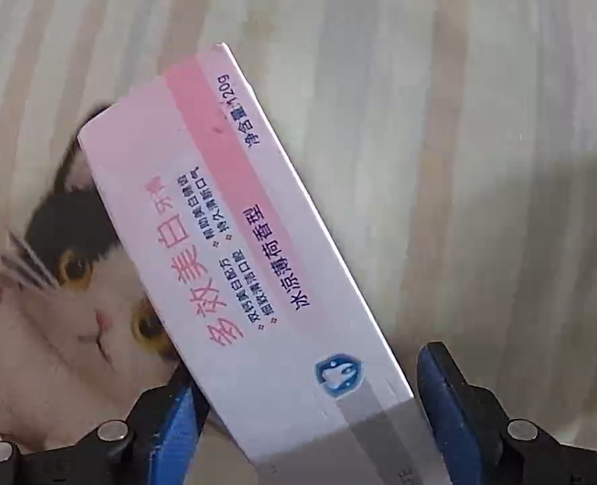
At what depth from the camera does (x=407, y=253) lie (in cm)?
16.0

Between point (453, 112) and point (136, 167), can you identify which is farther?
point (453, 112)

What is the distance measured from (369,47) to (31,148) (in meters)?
0.16

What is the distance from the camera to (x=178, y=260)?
0.08 meters

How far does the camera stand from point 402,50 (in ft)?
0.52

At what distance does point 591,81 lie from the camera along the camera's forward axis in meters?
0.14

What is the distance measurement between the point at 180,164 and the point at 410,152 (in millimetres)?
105

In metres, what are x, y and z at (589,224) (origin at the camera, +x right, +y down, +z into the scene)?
(0.125, -0.008, 0.146)

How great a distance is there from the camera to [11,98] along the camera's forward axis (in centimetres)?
16.8

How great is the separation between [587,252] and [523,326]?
4.4 cm

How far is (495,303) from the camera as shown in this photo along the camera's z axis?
15.3 cm

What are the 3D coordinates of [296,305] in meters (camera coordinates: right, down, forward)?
(0.000, 0.013, 0.083)

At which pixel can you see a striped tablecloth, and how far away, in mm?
(447, 21), 155 mm

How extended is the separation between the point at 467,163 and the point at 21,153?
0.21m

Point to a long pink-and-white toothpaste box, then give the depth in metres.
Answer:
[259, 323], 0.083 metres

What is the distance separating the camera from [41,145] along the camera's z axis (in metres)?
0.17

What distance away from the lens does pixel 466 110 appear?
15.6 centimetres

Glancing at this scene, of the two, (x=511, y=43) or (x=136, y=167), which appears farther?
(x=511, y=43)

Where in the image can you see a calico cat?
(44, 296)
